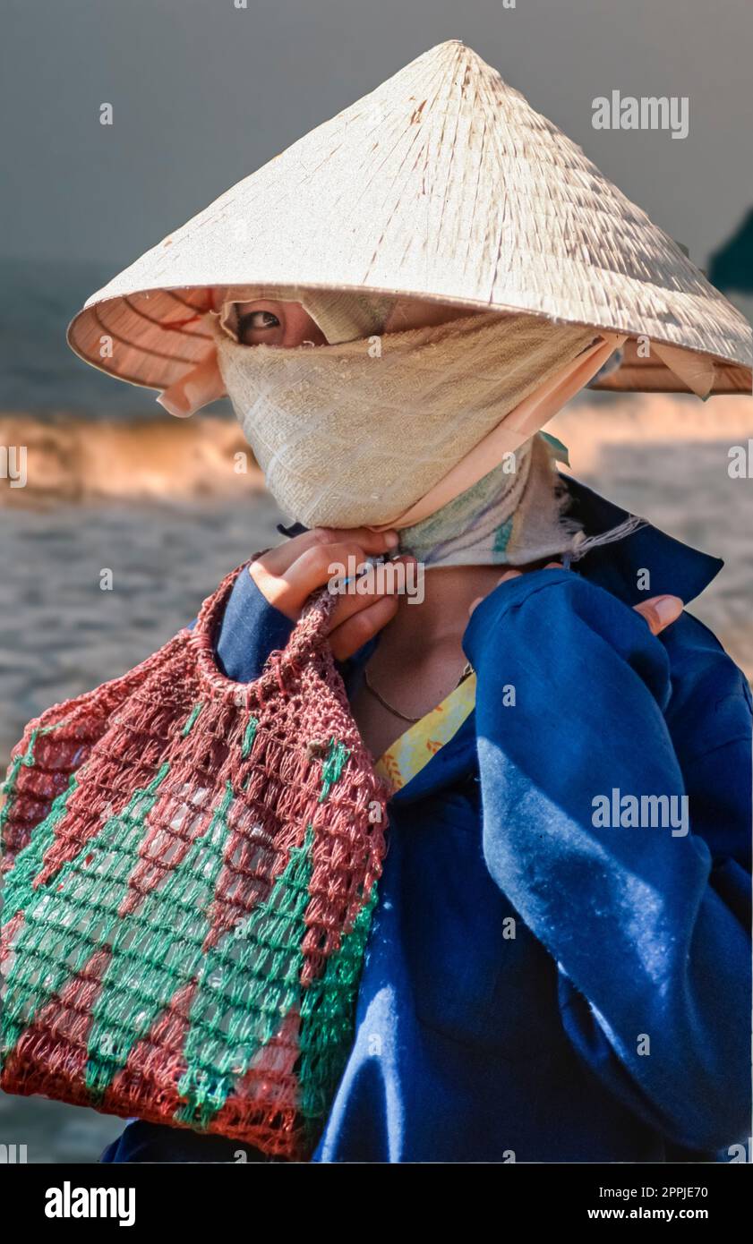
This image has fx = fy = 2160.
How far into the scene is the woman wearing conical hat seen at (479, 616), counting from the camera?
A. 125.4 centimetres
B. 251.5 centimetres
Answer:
A
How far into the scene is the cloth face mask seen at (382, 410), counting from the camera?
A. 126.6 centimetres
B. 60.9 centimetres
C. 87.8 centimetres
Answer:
A
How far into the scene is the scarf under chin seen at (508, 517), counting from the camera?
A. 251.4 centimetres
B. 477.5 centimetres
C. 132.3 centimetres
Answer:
C
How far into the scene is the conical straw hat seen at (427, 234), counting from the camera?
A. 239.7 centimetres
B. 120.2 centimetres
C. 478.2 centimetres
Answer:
B
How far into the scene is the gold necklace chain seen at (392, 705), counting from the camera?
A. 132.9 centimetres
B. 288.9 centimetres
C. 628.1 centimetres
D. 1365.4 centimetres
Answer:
A
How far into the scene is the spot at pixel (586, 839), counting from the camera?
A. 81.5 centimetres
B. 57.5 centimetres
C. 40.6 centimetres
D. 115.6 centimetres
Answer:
D
